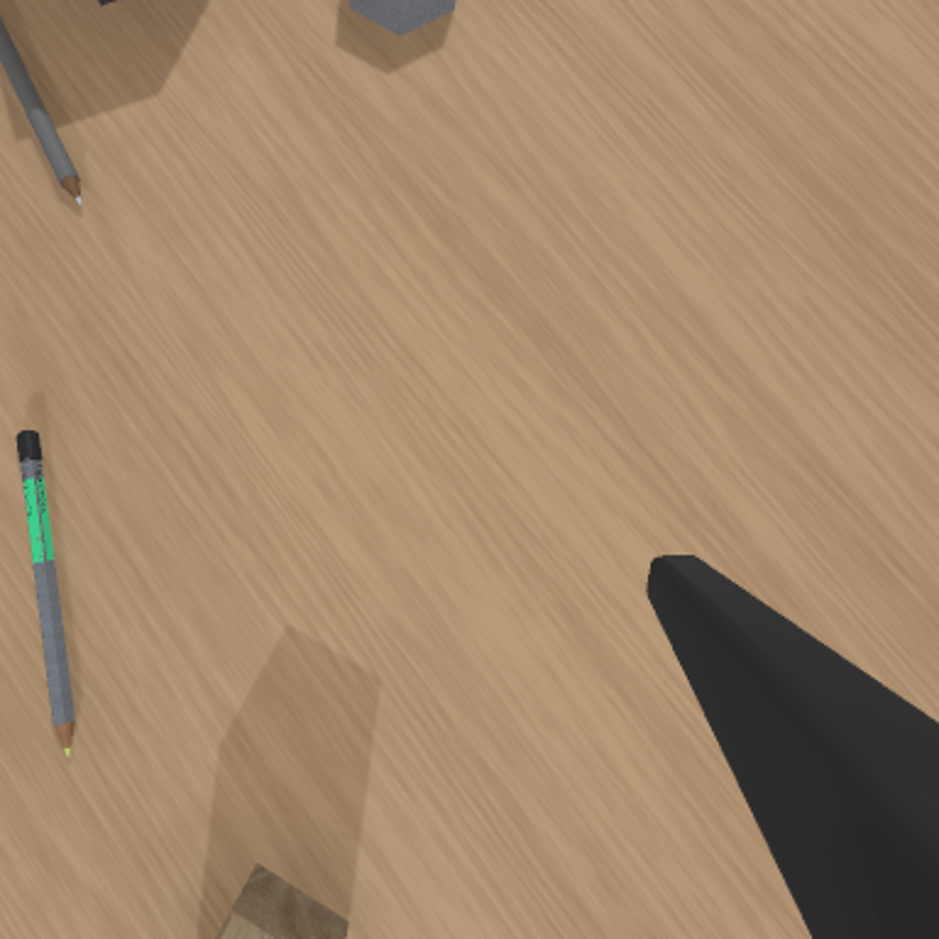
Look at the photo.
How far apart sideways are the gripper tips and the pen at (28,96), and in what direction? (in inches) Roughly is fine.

Left: 4 in

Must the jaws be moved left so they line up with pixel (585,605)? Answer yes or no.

No

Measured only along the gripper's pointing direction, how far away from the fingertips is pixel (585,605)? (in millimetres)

94 mm

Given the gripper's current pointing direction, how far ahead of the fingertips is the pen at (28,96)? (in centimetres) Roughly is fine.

20 cm

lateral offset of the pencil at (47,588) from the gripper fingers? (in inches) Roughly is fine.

Left: 4 in

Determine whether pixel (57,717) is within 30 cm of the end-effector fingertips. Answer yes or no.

Yes

